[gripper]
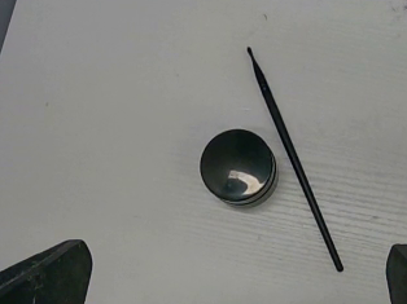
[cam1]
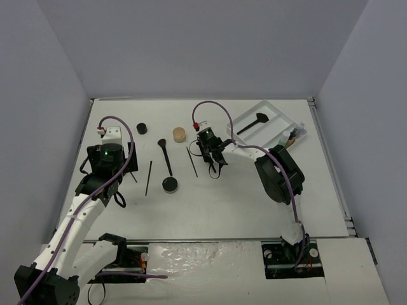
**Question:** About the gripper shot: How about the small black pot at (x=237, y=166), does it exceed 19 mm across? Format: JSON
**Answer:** {"answer": true}

